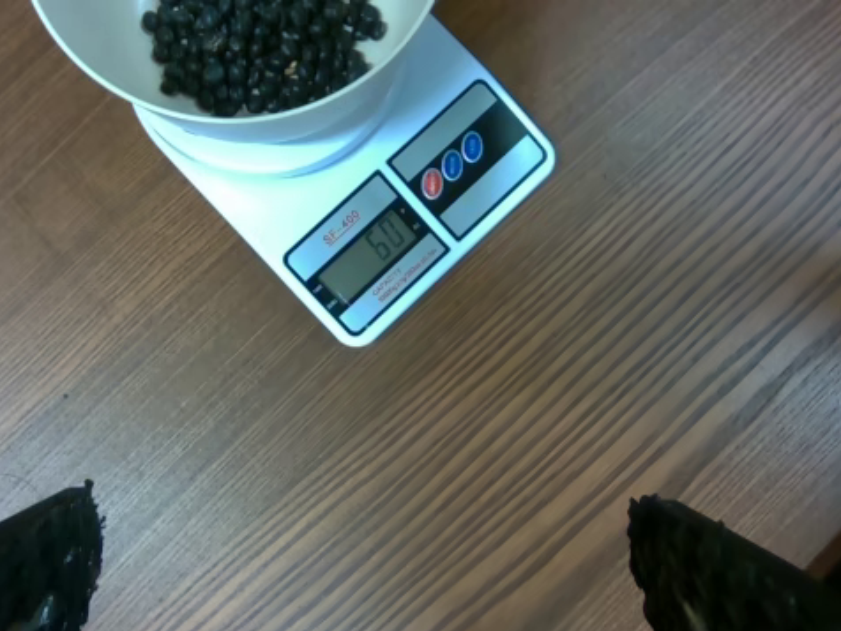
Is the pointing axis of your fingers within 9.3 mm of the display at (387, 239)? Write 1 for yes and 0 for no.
0
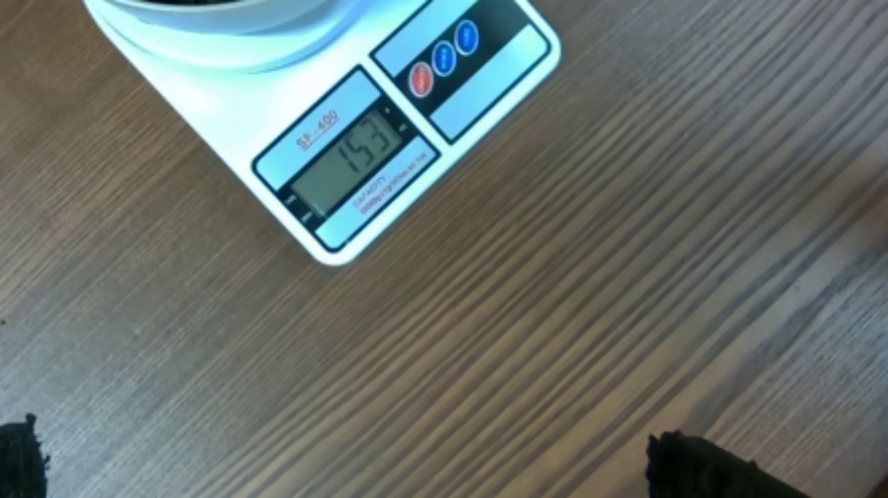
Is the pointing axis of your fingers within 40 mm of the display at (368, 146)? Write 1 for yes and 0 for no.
1
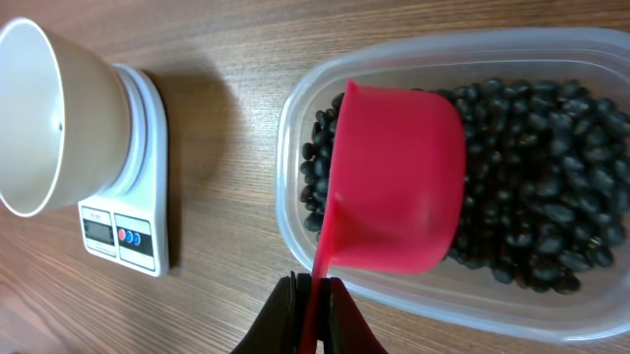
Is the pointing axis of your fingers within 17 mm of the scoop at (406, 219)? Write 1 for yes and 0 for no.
0
